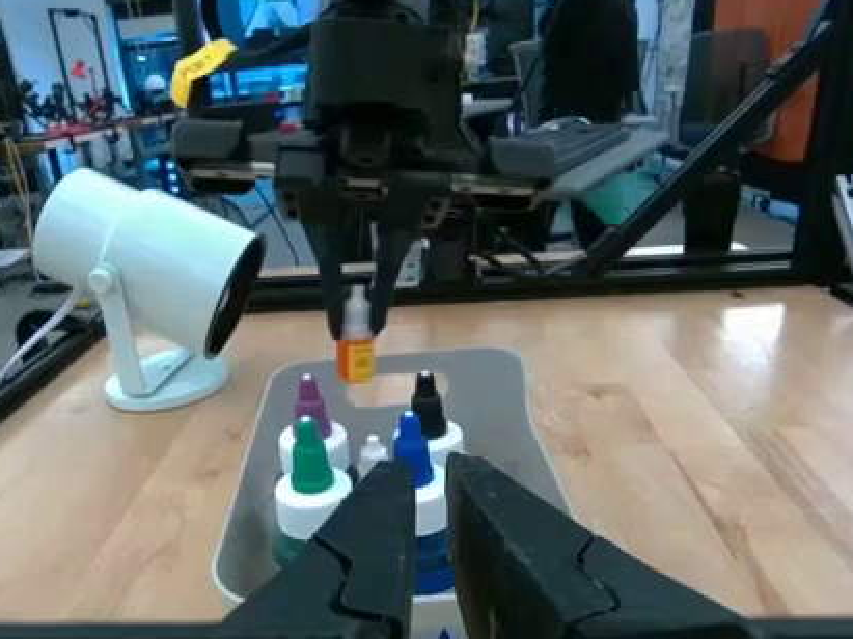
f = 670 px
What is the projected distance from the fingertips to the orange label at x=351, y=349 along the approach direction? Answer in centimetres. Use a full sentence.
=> Along the tool axis, the orange label at x=351, y=349 sits beyond the tool tip by 21.1 cm.
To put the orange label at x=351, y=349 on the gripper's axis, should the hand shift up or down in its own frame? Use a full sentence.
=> In the gripper's own frame, the vertical direction toward the orange label at x=351, y=349 is down.
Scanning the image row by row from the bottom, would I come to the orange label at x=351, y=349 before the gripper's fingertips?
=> No.
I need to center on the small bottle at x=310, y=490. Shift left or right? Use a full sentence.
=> Relative to the gripper, the small bottle at x=310, y=490 is on the left.
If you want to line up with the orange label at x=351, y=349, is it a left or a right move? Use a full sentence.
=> To reach the orange label at x=351, y=349, the hand has to go left.
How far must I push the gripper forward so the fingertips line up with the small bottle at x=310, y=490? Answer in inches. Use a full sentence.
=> The approach-axis offset between the TCP and the small bottle at x=310, y=490 is 4.3 in.
